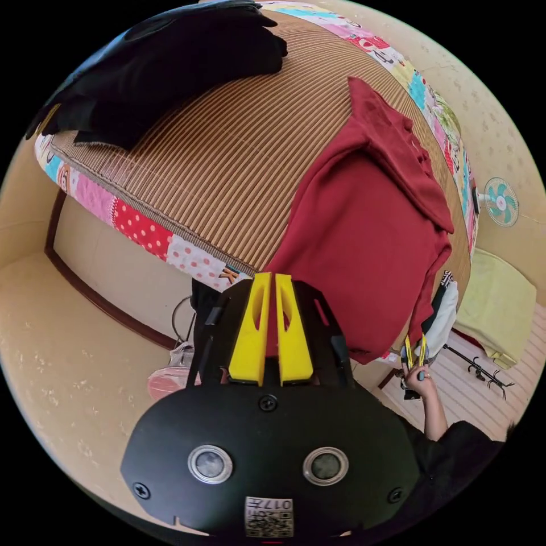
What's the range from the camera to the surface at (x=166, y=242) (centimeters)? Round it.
21 cm.
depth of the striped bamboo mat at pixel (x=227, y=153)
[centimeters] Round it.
19 cm.
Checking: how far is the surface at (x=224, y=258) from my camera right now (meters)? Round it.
0.23 m.
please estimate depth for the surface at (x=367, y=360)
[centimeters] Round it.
44 cm.
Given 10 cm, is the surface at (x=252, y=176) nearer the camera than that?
No.
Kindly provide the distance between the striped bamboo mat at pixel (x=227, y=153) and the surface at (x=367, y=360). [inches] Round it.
25 in.
